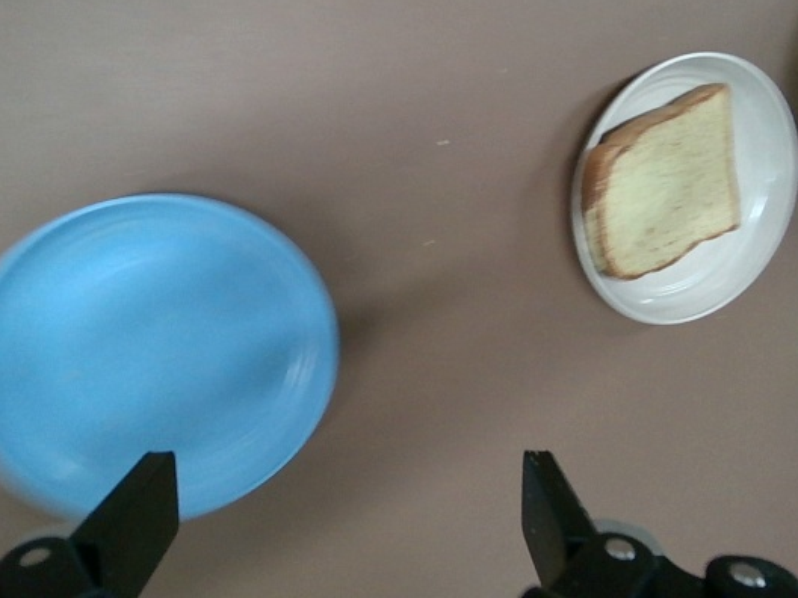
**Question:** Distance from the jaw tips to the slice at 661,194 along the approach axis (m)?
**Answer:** About 0.251 m.

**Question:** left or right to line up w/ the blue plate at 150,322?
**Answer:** Left.

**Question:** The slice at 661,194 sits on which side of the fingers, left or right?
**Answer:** Right.

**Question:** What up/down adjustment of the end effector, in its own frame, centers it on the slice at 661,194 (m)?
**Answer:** Up 0.074 m.

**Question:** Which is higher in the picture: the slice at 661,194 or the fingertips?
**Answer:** The slice at 661,194.

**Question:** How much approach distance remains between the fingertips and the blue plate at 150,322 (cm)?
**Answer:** About 17.8 cm.

